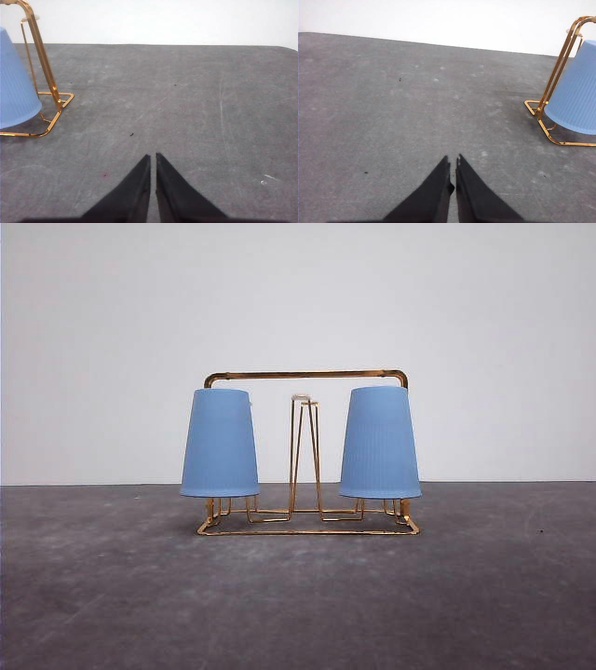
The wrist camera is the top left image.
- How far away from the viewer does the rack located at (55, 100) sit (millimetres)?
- 343 mm.
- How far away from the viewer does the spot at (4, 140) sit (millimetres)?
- 304 mm.
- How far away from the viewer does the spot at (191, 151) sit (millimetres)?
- 285 mm.
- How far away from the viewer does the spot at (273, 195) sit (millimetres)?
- 230 mm.
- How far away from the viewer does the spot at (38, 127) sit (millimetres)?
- 326 mm.
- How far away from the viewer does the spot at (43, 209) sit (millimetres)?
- 216 mm.
